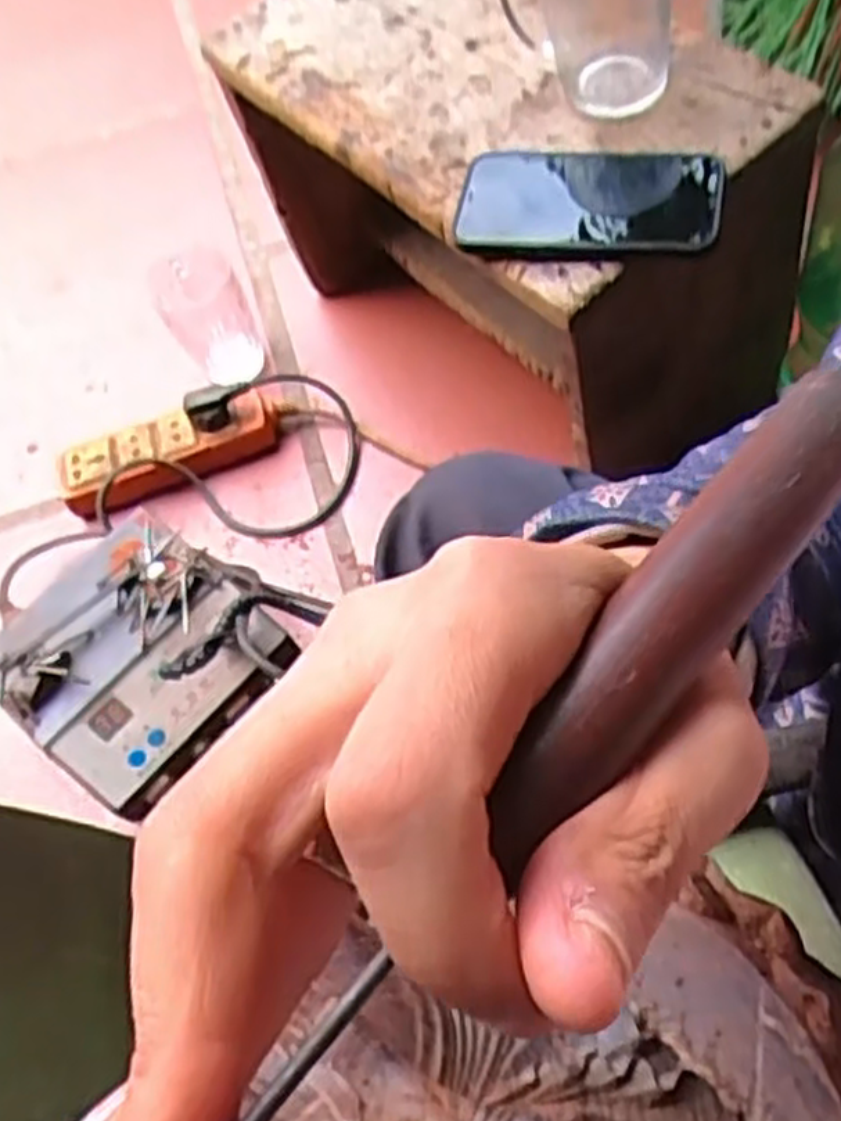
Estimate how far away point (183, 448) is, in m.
0.883
